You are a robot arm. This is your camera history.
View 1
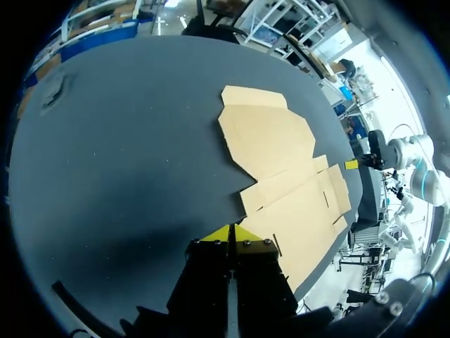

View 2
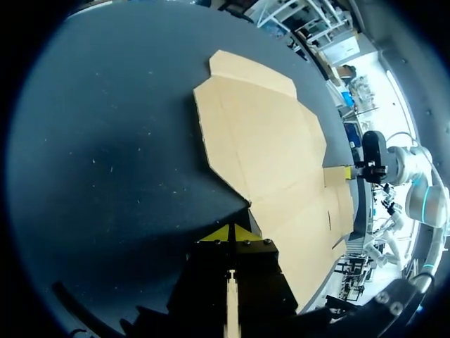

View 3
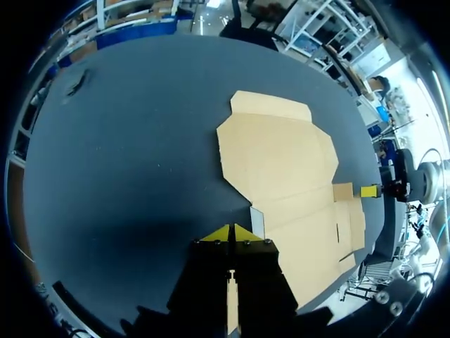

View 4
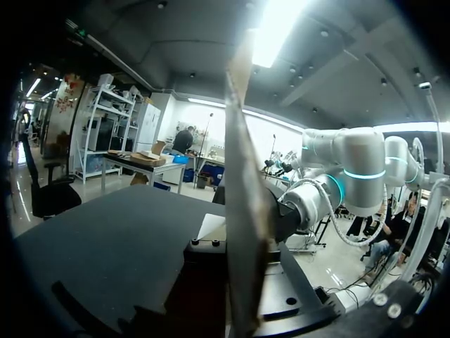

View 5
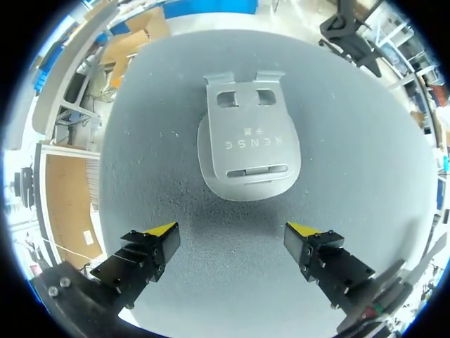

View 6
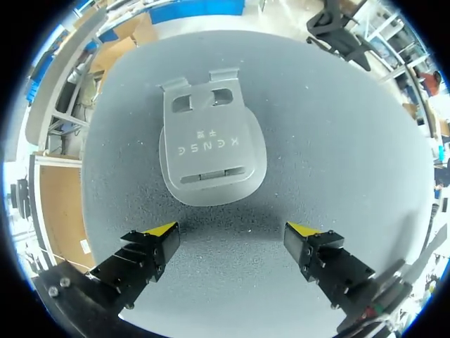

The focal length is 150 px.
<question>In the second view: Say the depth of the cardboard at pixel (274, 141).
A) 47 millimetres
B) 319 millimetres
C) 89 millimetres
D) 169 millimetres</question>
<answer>D)</answer>
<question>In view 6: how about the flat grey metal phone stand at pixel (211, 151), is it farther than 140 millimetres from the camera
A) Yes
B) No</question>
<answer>B)</answer>
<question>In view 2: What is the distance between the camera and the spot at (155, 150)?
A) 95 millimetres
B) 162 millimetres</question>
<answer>A)</answer>
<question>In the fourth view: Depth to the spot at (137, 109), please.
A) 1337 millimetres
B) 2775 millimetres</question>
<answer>B)</answer>
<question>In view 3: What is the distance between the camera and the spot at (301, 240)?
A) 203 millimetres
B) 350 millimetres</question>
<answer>A)</answer>
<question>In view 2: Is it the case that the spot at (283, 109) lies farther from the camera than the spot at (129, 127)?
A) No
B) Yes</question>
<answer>B)</answer>
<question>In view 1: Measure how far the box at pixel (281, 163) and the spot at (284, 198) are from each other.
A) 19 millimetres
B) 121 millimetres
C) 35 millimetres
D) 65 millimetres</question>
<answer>D)</answer>
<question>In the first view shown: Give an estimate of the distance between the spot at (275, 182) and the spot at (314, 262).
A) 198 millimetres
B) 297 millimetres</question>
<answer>A)</answer>
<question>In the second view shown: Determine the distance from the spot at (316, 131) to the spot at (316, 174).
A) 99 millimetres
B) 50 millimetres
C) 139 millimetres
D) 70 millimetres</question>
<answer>A)</answer>
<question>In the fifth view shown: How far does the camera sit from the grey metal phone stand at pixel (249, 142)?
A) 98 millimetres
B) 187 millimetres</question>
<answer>A)</answer>
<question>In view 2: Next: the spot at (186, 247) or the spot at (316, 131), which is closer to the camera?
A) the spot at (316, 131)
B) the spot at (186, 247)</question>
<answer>B)</answer>
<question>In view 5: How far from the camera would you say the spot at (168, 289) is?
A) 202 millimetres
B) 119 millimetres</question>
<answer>B)</answer>
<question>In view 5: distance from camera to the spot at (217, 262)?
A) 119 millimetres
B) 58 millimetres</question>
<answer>A)</answer>
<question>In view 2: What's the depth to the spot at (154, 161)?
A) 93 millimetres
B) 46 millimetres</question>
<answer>A)</answer>
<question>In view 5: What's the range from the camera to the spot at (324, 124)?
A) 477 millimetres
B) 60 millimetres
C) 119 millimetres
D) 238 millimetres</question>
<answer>C)</answer>
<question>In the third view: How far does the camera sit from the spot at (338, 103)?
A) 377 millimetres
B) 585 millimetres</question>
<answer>A)</answer>
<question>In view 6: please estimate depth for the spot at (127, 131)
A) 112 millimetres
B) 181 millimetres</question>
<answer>A)</answer>
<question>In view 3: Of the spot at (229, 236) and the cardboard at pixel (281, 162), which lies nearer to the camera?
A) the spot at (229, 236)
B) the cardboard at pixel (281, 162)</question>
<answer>A)</answer>
